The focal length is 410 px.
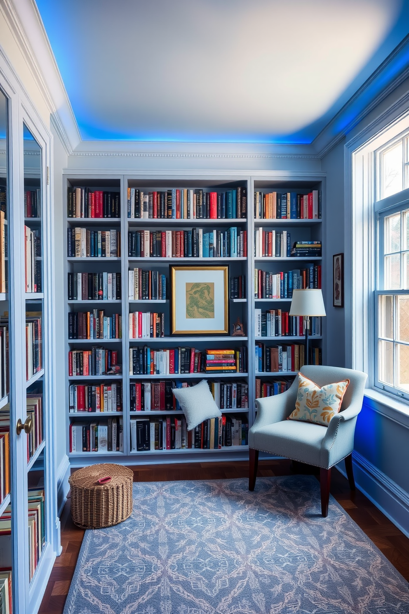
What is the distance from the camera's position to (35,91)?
232 cm

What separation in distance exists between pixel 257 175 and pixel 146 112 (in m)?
1.08

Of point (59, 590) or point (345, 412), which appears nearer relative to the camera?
point (59, 590)

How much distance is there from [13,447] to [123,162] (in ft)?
9.17

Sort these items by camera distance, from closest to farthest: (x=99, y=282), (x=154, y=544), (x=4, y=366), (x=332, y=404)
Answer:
(x=4, y=366) < (x=154, y=544) < (x=332, y=404) < (x=99, y=282)

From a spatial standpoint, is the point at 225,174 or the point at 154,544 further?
the point at 225,174

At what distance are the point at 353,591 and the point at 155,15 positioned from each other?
116 inches

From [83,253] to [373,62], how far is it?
8.21ft

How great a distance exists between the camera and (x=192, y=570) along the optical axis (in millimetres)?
2172

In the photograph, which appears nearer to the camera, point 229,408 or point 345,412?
point 345,412

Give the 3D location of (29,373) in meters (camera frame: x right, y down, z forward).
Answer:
(-0.78, 0.30, 1.86)

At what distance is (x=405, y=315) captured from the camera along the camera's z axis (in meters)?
2.84

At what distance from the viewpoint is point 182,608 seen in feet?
6.26

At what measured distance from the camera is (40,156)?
2082mm

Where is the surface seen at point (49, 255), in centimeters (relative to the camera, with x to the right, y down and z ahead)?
(-84, -28, 225)

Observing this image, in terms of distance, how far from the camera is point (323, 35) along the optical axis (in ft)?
7.15

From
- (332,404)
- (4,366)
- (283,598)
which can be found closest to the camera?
(4,366)

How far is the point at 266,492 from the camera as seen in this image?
3039 mm

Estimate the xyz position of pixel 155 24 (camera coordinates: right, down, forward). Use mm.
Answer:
(-248, -1420, 2086)

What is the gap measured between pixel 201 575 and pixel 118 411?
1.68 m

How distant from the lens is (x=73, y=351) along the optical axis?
357 cm

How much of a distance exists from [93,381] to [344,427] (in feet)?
7.26

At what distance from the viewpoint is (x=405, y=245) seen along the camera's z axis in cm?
282
